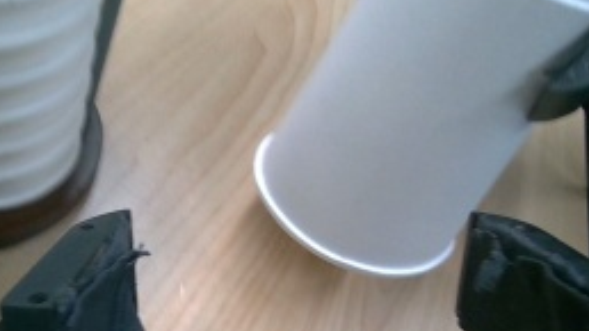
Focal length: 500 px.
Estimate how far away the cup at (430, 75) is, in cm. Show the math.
True size ≈ 6.7 cm
Edges: (347, 19), (521, 137)
Apparent size = √((521 − 347)² + (137 − 19)²) = 210 px
Distance from the camera = focal length × true size / apparent size = 500 × 6.7 / 210 = 16.0 cm
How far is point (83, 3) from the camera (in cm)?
13.5
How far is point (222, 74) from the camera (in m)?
0.275
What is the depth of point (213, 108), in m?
0.258
